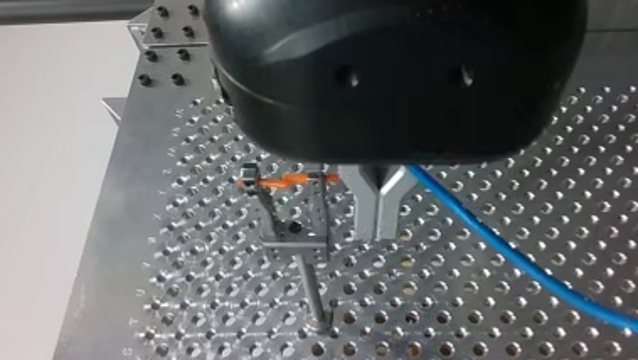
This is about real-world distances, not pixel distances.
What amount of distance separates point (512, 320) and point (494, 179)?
4.19 inches

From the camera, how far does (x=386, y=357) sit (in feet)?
1.023

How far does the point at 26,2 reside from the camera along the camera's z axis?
584 millimetres

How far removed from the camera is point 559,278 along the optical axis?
32.9 centimetres

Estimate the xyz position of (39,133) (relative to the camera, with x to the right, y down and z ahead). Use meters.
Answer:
(-0.258, -0.042, 0.487)

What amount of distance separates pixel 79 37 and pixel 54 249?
25.6 centimetres

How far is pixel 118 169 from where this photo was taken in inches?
16.19

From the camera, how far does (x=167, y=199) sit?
1.285ft

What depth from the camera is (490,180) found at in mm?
374

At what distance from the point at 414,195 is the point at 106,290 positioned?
0.226m

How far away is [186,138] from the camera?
0.423 m

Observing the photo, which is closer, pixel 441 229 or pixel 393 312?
pixel 393 312

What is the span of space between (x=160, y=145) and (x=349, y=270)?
0.188m

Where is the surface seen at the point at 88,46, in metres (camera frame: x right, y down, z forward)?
(-0.240, -0.139, 0.551)

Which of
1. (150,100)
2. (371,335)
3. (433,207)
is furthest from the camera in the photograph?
(150,100)

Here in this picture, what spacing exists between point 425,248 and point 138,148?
0.790ft

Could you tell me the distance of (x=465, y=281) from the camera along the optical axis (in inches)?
13.13

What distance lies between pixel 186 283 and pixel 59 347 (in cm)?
8.7

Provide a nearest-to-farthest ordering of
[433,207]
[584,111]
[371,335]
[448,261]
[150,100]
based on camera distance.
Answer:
[371,335] < [448,261] < [433,207] < [584,111] < [150,100]

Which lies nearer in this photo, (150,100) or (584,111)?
(584,111)

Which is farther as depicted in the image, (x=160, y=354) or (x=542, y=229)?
(x=542, y=229)

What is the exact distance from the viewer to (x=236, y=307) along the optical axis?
0.339 metres

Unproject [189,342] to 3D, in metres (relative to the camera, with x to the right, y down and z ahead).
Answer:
(-0.083, 0.105, 0.329)
